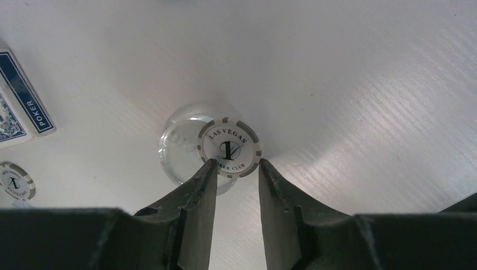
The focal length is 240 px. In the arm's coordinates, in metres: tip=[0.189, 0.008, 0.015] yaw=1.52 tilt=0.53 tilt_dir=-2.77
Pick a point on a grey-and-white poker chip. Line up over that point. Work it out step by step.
Grey-and-white poker chip: pixel (229, 142)
Spot straight below the gripper: (237, 162)
Error right in the image ≈ -0.005 m
Error up in the image ≈ 0.014 m
Image right, in the arm's axes = (cos(yaw), sin(yaw)) = (cos(1.52), sin(1.52)) = (0.051, 0.999)
Image up, in the arm's axes = (-sin(yaw), cos(yaw)) = (-0.999, 0.051)
Move = error right · image right + error up · image up = -0.005 · (0.051, 0.999) + 0.014 · (-0.999, 0.051) = (-0.014, -0.004) m
New position = tip + move = (0.189, 0.008) + (-0.014, -0.004) = (0.175, 0.004) m
Distance to move = √((-0.014)² + (-0.004)²) = 0.015 m
Already lined up (within 0.02 m)? 0.015 < 0.02, so yes
